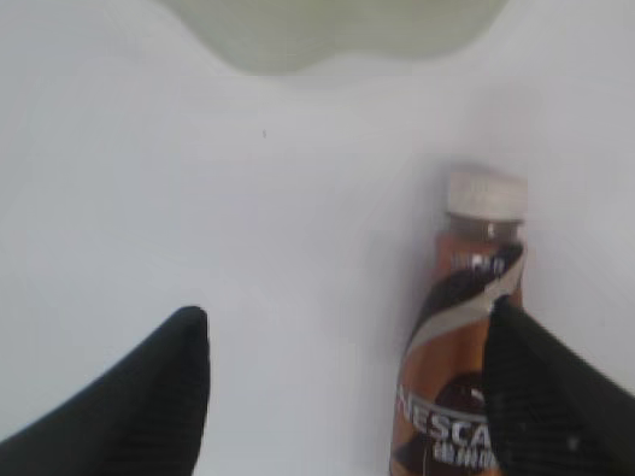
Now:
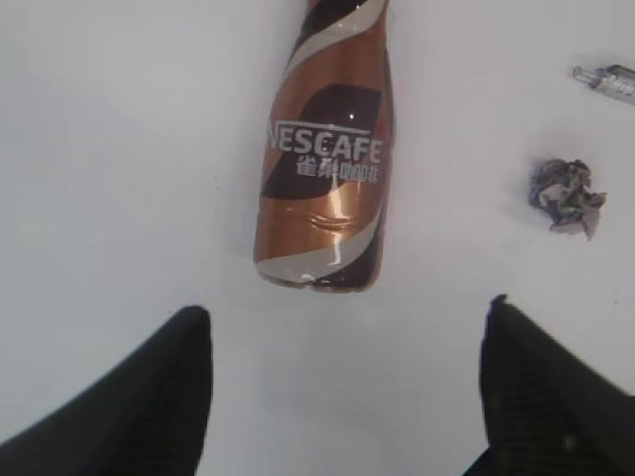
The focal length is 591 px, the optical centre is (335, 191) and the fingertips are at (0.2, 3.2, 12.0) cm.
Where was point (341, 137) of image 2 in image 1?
[479, 428]
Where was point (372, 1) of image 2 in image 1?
[506, 279]
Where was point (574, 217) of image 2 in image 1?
out of view
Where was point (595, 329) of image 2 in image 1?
out of view
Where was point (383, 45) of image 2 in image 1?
[521, 305]
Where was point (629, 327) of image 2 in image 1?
out of view
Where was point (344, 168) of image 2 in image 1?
[483, 457]
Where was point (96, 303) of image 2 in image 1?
out of view
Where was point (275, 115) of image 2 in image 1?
[405, 380]
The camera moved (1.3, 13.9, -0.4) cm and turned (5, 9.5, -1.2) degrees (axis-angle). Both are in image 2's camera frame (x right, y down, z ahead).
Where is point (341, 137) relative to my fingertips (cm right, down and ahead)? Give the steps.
Same point in image 1: (479, 428)
Lens distortion: small
With the camera's turn undone = (479, 428) rotated by (-5, -9.5, 1.2) degrees = (376, 485)
Shift in y = 485 - 137 = 348 px
Pixels from centre = 485 - 191 = 294 px
Depth = (focal length × move down - pixels from centre × move ahead) / shift = (591 × 13.9 - 294 × (-0.4)) / 348 = (8214.9 - (-117.6)) / 348 = 8332.5 / 348 = 23.9 cm
Right of the camera = (x - centre x) × depth / focal length = (341 - 335) × 23.9 / 591 = 0.2 cm
Down from the camera = (y - centre y) × depth / focal length = (137 - 191) × 23.9 / 591 = -2.2 cm
From the fingertips = (right, down, depth) - fingertips = (0.2, -2.2, 23.9) - (0.2, 3.2, 12.0) = (0.0, -5.4, 11.9) cm
Would closing now pinch that exact spot? no
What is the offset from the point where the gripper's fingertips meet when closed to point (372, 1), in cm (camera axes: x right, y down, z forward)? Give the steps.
Same point in image 1: (506, 279)
Lens distortion: small
With the camera's turn undone = (506, 279) rotated by (-5, -9.5, 1.2) degrees = (403, 331)
Shift in y = 331 - 1 = 330 px
Pixels from centre = 331 - 191 = 140 px
Depth = (focal length × move down - pixels from centre × move ahead) / shift = (591 × 13.9 - 140 × (-0.4)) / 330 = (8214.9 - (-56)) / 330 = 8270.9 / 330 = 25.1 cm
Right of the camera = (x - centre x) × depth / focal length = (372 - 335) × 25.1 / 591 = 1.6 cm
Down from the camera = (y - centre y) × depth / focal length = (1 - 191) × 25.1 / 591 = -8.1 cm
From the fingertips = (right, down, depth) - fingertips = (1.6, -8.1, 25.1) - (0.2, 3.2, 12.0) = (1.4, -11.3, 13.1) cm
Would closing now pinch that exact spot? no
